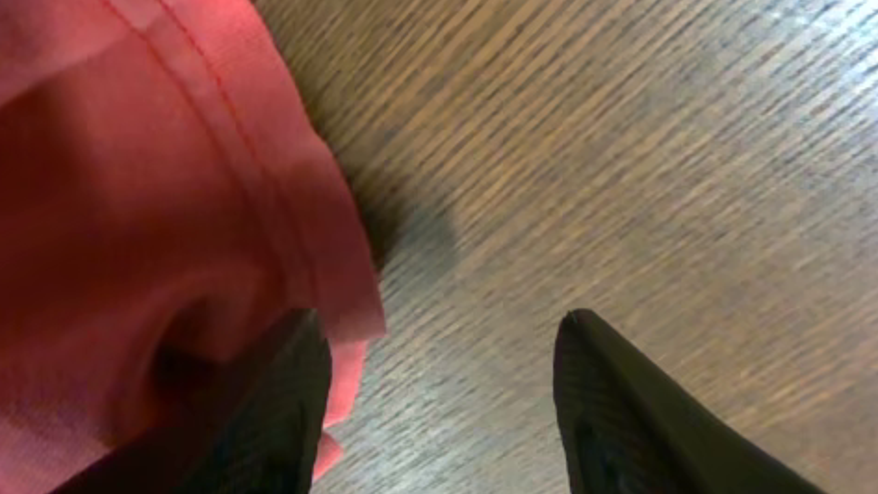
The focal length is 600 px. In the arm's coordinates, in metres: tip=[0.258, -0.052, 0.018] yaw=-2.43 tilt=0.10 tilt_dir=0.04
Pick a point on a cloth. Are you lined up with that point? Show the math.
Cloth: at (103, 212)
Where the gripper would land: (450, 277)
Offset right in the image: about -0.057 m
Offset up in the image: about 0.024 m
Image right, in the arm's axes = (cos(yaw), sin(yaw)) = (cos(-2.43), sin(-2.43)) = (-0.757, -0.653)
Image up, in the arm's axes = (-sin(yaw), cos(yaw)) = (0.653, -0.757)
Move = offset right * image right + offset up * image up = -0.057 * (-0.757, -0.653) + 0.024 * (0.653, -0.757) = (0.059, 0.019) m
New position = tip + move = (0.258, -0.052) + (0.059, 0.019) = (0.317, -0.033) m
Length of the move = sqrt(0.059^2 + 0.019^2) = 0.062 m
Lined up (within 0.02 m)? 0.062 >= 0.02, so no
